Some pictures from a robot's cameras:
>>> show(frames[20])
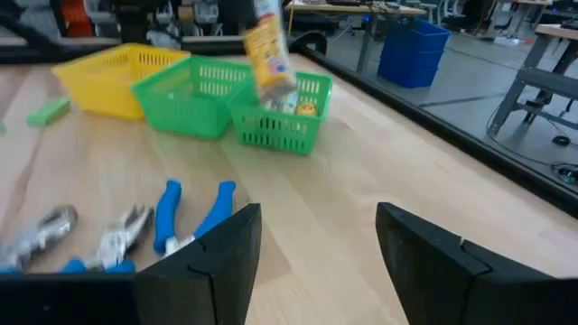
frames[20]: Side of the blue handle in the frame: left.
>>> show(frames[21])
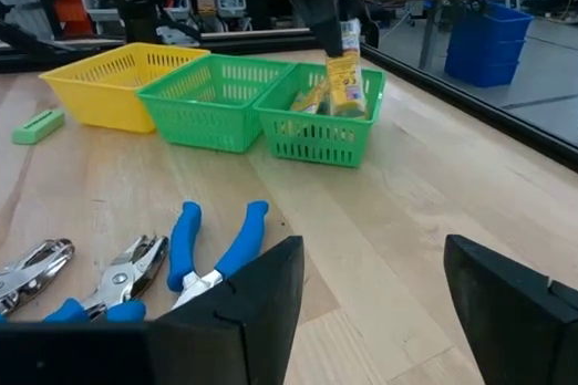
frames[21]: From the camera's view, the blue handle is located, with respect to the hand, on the left.
